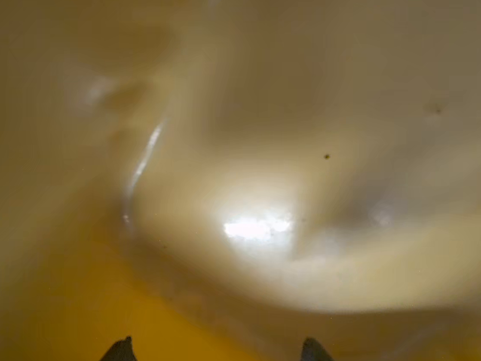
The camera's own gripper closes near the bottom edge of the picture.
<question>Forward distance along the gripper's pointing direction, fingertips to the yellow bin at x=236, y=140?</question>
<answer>3.0 cm</answer>
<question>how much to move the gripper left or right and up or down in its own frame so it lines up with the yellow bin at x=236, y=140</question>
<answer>Right: 0.8 cm; up: 5.7 cm</answer>
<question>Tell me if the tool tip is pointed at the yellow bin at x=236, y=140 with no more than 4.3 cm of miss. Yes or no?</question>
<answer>No</answer>
